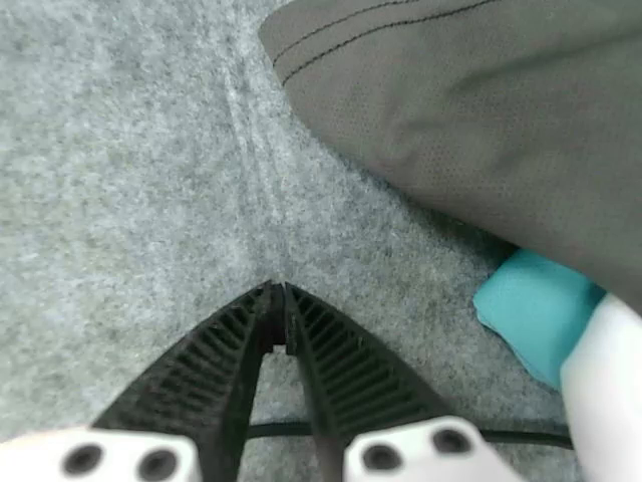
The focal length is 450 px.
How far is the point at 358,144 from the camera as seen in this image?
0.504ft

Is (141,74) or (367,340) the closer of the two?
(367,340)

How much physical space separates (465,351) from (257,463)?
8.6 cm

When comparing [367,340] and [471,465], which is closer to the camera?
[471,465]

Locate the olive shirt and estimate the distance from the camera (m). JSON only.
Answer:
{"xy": [482, 111], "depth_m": 0.150}

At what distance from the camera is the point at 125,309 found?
149mm

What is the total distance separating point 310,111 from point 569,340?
11.1cm

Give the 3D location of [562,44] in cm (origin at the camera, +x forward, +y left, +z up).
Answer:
(15.4, -8.3, 6.4)

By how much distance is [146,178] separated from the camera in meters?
0.15

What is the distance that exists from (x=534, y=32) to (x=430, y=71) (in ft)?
0.12

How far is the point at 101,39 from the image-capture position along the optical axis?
0.15 m

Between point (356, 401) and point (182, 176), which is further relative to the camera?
point (182, 176)

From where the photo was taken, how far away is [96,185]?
14.8 centimetres

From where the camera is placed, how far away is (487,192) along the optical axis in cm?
14.6

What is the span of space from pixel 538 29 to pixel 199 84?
0.11 m

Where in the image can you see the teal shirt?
[532,306]

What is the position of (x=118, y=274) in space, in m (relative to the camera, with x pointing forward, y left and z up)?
(0.149, 0.064, -0.013)

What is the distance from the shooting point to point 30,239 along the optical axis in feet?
0.48

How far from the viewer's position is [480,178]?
14.6cm
